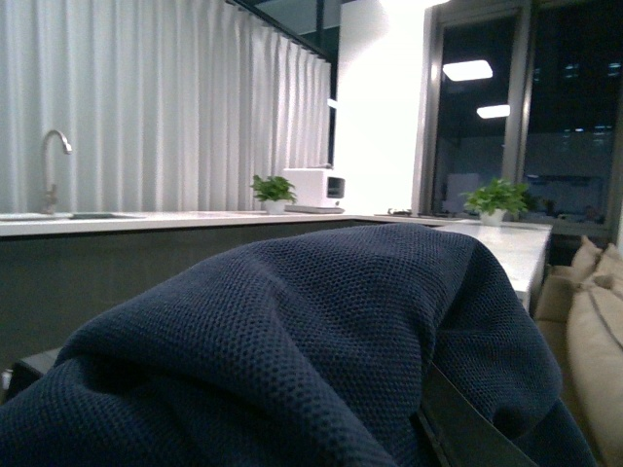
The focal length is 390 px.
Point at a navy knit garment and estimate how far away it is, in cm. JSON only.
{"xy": [293, 332], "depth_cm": 6.8}
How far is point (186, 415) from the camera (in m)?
0.06
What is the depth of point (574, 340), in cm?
85.4
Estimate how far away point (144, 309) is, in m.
0.07
